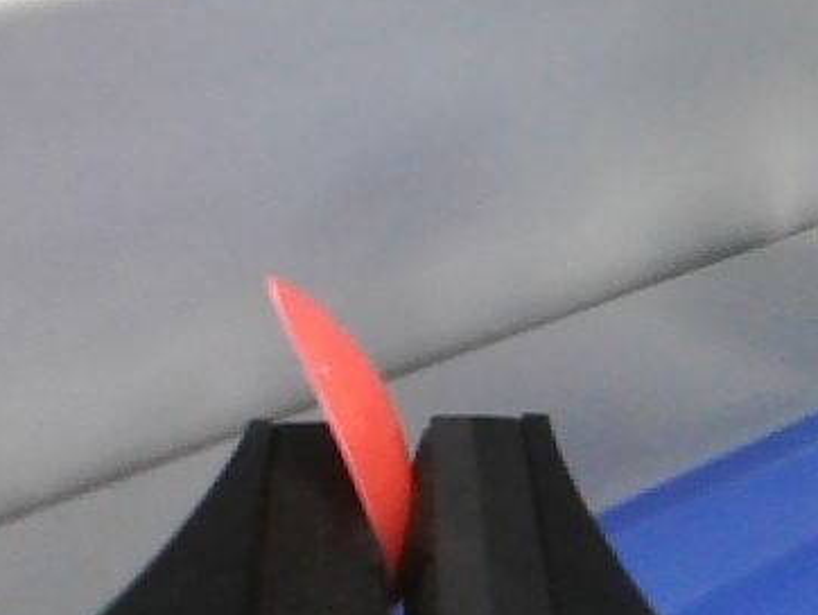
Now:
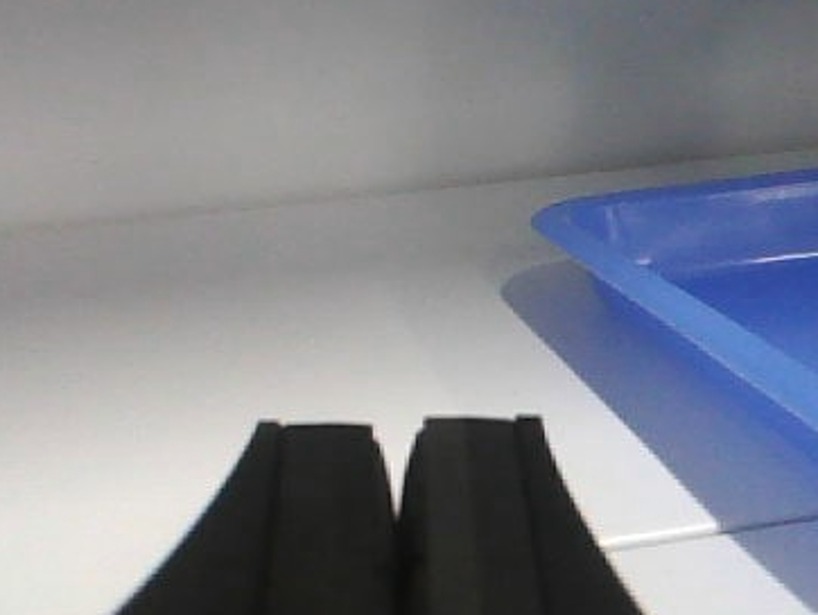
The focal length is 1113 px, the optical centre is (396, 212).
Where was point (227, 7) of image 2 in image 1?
out of view
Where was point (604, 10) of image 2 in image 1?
[271, 239]
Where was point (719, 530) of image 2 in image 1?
out of view
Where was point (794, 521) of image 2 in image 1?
out of view
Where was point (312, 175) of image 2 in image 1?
out of view
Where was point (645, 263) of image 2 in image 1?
out of view
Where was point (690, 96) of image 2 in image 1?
[381, 303]
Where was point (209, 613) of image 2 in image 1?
on the gripper
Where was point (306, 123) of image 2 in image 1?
out of view
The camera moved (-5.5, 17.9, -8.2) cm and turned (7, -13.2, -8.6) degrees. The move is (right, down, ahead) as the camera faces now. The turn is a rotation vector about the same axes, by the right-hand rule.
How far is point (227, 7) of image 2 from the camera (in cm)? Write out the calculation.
Same point in image 1: out of view, so can't triangulate
Estimated depth: about 54.9 cm
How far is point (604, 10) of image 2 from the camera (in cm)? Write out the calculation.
Same point in image 1: (271, 239)
Lens distortion: small
Without the rotation = (271, 239) rotated by (-7, 13.2, 8.6) degrees = (515, 376)
Shift in y = 376 - 10 = 366 px
Pixels from centre = 376 - 212 = 164 px
Depth = (focal length * move down - pixels from centre * move ahead) / shift = (1113 * 17.9 - 164 * (-8.2)) / 366 = (19922.7 - (-1344.8)) / 366 = 21267.5 / 366 = 58.1 cm
